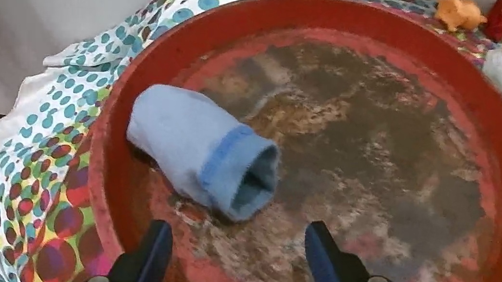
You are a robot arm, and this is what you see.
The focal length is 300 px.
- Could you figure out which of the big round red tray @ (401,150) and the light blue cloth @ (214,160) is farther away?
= big round red tray
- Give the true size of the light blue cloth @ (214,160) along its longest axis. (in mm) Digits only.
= 101
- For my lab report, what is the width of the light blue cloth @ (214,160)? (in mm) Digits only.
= 49
